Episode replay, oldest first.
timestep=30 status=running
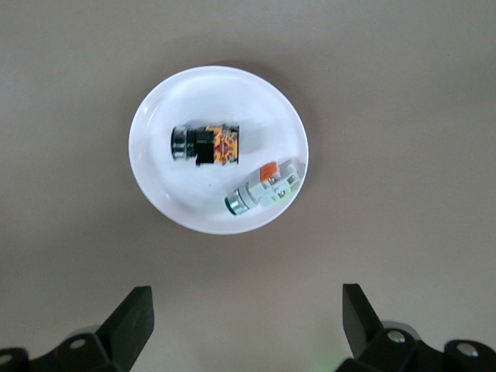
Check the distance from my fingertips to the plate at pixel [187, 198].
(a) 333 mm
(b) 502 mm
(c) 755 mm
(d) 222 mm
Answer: d
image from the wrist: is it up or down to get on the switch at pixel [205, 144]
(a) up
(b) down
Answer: a
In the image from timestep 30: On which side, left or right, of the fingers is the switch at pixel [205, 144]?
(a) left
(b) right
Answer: a
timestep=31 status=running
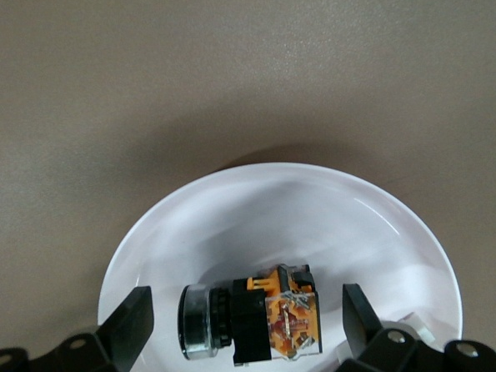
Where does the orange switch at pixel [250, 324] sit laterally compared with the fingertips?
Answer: 2 mm right
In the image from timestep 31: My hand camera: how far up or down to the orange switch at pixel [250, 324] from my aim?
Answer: 10 mm down
